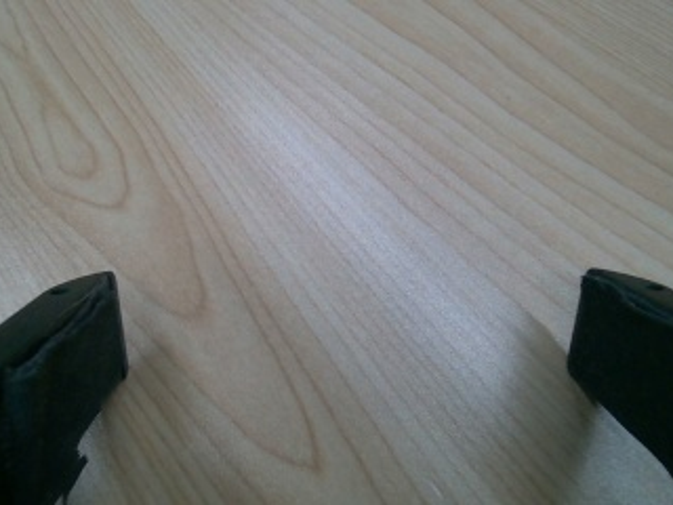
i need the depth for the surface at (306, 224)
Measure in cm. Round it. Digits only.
11
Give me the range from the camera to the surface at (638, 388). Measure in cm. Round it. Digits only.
8
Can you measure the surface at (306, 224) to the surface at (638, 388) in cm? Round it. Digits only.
7
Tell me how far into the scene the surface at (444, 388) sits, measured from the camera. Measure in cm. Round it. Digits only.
10
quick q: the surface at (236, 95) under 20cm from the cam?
Yes.
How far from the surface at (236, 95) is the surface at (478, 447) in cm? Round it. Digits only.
11
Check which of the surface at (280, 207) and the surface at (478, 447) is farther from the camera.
surface at (280, 207)
